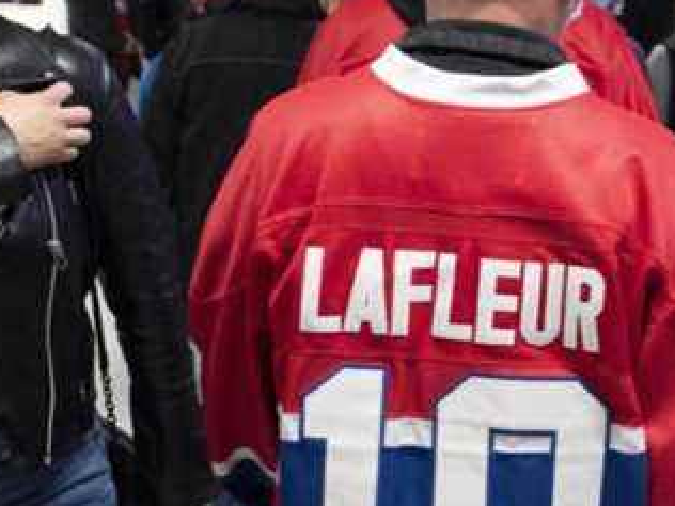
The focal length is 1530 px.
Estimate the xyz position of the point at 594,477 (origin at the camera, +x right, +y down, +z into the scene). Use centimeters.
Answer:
(24, 21, 142)

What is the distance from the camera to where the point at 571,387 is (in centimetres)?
140

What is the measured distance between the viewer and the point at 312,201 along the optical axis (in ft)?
4.78

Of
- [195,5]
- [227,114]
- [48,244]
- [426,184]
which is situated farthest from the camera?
[195,5]

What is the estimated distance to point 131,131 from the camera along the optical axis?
77.8 inches

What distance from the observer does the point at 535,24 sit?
1440mm

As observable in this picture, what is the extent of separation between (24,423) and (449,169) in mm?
684

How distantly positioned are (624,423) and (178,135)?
252 centimetres

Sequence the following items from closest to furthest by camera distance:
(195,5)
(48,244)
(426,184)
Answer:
(426,184) → (48,244) → (195,5)

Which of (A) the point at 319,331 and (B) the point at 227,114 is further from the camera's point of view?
(B) the point at 227,114

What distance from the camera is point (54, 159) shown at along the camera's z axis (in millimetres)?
1770

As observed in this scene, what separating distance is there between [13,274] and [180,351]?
30cm

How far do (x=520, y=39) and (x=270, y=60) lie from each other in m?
2.37

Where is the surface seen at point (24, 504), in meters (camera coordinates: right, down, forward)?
(-0.38, 0.30, 1.85)

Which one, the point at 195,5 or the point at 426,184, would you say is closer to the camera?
the point at 426,184

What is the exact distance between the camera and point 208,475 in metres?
2.02

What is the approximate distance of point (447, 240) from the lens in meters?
1.40

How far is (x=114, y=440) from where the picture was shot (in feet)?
6.81

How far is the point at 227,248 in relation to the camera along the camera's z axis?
5.04ft

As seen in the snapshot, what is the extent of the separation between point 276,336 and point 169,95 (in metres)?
2.34

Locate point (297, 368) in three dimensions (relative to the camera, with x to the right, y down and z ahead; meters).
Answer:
(-0.04, 0.11, 1.47)

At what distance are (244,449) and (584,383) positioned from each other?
1.34 ft
